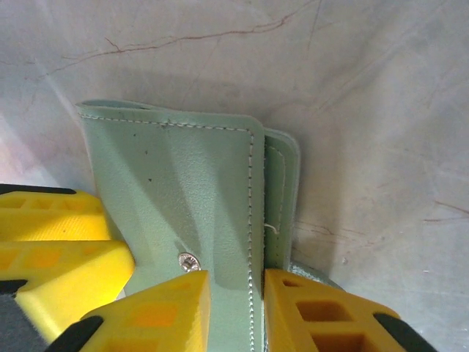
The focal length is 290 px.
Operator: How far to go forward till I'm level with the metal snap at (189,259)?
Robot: around 0.9 centimetres
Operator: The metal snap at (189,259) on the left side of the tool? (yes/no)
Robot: yes
